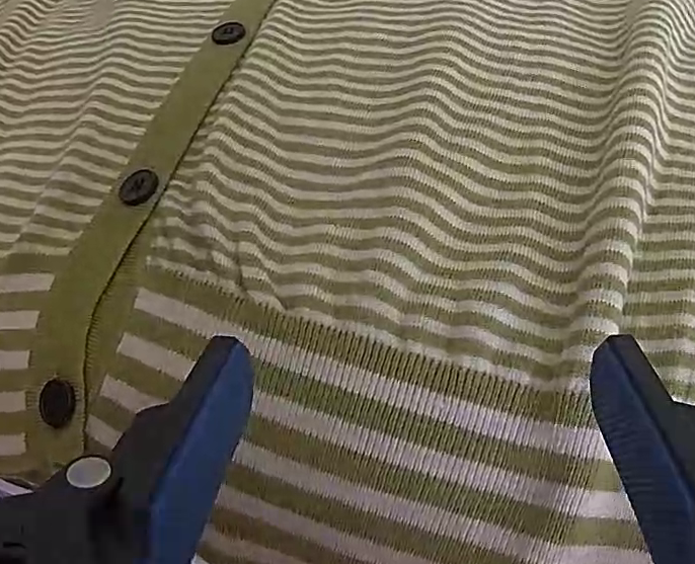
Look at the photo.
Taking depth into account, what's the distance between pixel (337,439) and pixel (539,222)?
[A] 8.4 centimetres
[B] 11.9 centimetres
[A]
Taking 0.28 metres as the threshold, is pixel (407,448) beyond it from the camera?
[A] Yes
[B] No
[B]
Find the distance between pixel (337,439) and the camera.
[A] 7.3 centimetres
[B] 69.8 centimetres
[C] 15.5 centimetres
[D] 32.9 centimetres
[C]
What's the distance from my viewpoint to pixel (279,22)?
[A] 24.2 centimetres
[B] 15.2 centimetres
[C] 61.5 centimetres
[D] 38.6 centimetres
[A]
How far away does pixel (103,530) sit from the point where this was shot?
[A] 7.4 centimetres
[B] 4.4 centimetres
[A]
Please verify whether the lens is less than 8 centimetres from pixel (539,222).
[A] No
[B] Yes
[A]
